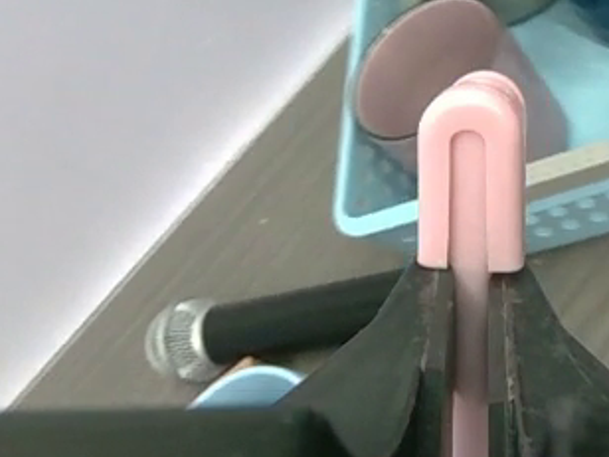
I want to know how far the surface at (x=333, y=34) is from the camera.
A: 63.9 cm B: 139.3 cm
A
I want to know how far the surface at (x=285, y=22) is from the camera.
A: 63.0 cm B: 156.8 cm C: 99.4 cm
A
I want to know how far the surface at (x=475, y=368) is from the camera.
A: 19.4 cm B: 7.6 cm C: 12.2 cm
C
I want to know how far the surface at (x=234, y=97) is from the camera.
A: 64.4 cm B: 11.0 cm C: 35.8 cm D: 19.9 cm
A
